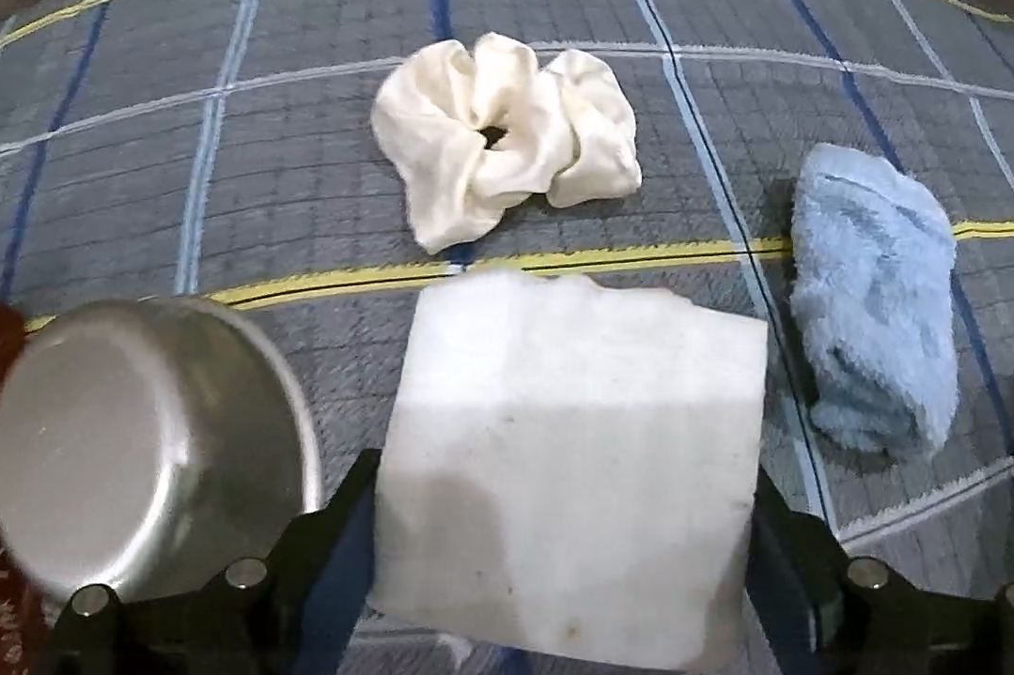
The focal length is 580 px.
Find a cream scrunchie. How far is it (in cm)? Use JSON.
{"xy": [563, 120], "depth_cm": 18.0}
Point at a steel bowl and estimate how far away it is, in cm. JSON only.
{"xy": [155, 451], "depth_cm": 11.5}
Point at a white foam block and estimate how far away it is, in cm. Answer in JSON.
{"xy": [568, 472], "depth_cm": 9.9}
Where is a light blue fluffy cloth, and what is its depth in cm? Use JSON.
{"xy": [876, 248], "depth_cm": 18.0}
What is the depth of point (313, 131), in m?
0.211
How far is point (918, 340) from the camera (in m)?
0.151
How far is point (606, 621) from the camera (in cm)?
9.2
